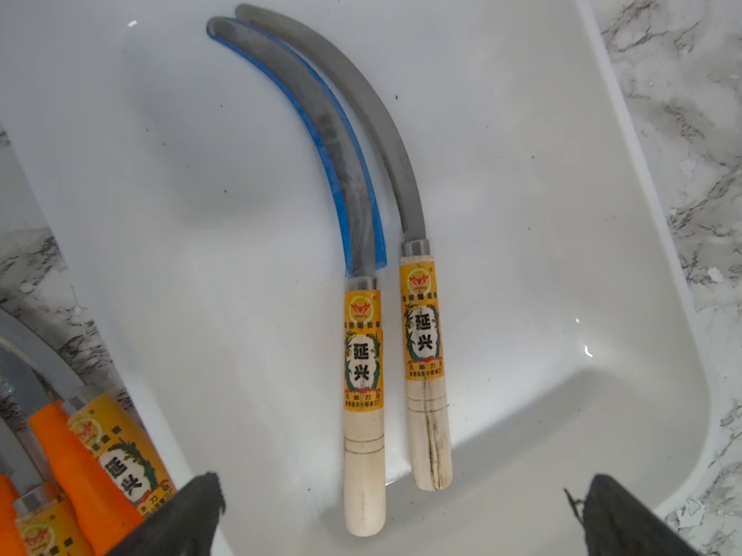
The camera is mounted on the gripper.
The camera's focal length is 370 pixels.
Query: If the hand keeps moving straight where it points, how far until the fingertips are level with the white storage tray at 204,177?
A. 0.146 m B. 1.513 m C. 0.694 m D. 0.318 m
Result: A
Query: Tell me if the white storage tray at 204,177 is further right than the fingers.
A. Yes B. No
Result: B
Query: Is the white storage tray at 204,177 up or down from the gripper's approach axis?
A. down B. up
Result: B
